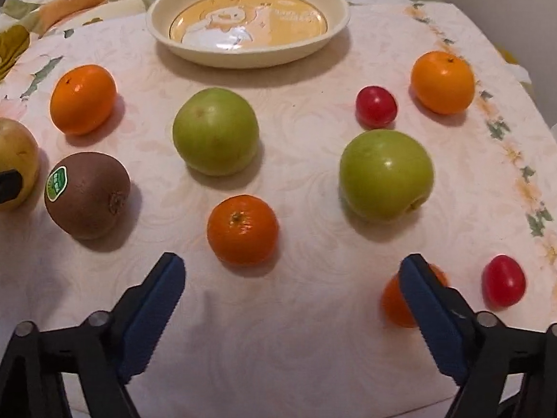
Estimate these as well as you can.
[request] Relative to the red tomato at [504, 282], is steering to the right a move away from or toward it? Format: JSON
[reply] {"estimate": "toward"}
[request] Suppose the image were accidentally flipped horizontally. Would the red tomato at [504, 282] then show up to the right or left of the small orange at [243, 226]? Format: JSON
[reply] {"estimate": "left"}
